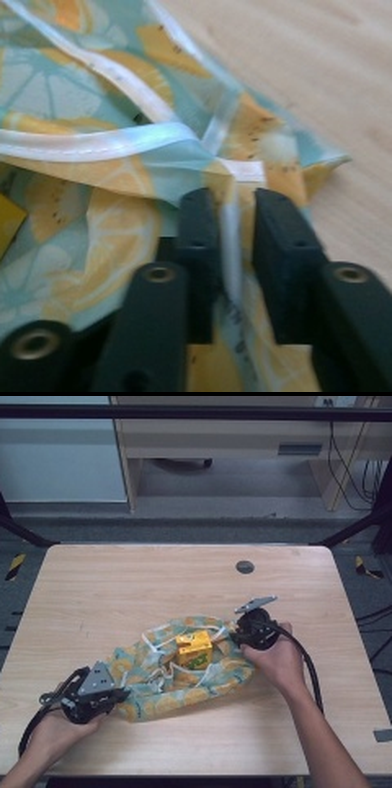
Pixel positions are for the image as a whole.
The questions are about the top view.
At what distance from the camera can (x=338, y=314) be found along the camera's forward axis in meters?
0.060

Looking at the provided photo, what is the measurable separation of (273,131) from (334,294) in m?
0.072

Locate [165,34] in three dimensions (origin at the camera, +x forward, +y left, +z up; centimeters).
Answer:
(16.5, 1.4, 7.5)

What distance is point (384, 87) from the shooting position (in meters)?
0.159

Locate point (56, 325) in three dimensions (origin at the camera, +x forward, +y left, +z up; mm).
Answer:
(59, 23, -22)

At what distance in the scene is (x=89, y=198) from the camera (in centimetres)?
12.5

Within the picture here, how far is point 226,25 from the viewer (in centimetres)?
17.4

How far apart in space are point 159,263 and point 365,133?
4.70 inches

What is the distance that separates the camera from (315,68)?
164mm

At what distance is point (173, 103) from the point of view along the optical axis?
0.134 metres

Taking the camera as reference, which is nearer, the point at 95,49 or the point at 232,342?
the point at 232,342

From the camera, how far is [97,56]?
14.9cm

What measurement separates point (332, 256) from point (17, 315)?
106mm

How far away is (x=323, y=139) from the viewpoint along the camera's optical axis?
0.149 meters

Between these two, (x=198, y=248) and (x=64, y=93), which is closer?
(x=198, y=248)

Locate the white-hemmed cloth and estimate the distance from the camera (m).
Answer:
[103, 229], 0.111 m

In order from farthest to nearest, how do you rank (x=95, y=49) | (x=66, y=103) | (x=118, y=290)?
(x=95, y=49) > (x=66, y=103) > (x=118, y=290)
